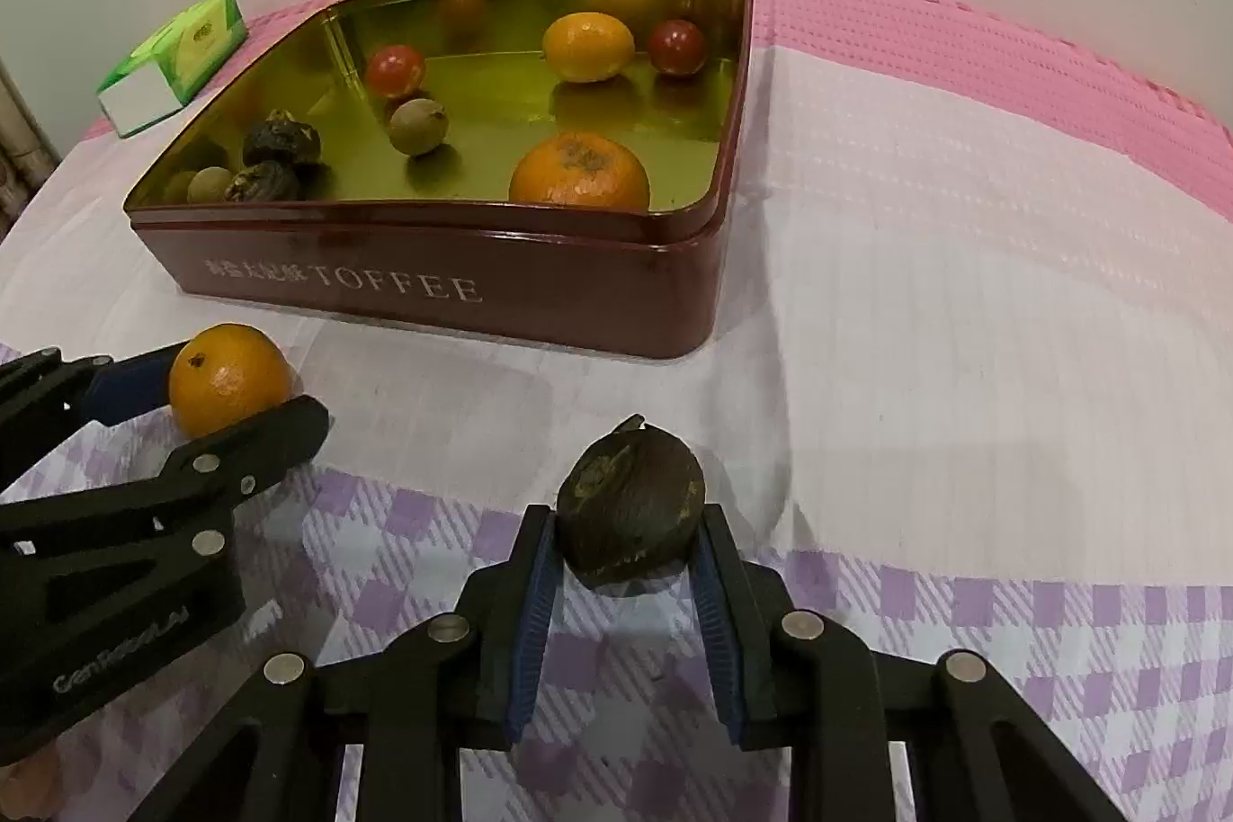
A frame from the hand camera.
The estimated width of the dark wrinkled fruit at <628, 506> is 3.4 centimeters.
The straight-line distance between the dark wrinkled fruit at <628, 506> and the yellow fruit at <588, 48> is 19.6 centimeters.
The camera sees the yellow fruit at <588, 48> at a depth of 20.7 centimeters.
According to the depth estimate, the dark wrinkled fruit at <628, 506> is 10.7 centimeters from the camera.
